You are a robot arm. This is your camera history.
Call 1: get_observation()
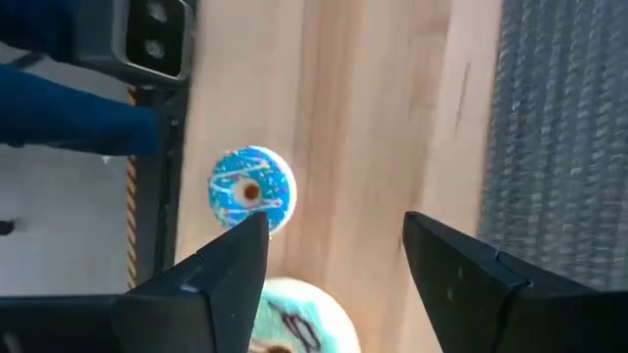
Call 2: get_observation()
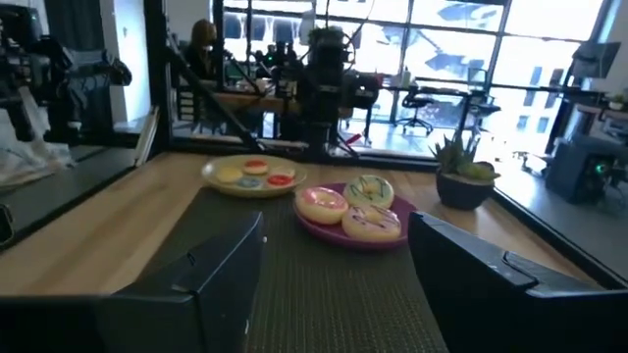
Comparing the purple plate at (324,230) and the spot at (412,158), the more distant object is the spot at (412,158).
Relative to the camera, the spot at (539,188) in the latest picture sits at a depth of 3.449 m.
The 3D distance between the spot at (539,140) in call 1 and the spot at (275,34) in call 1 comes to 0.138 m.
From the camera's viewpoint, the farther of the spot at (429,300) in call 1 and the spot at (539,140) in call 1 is the spot at (539,140) in call 1.
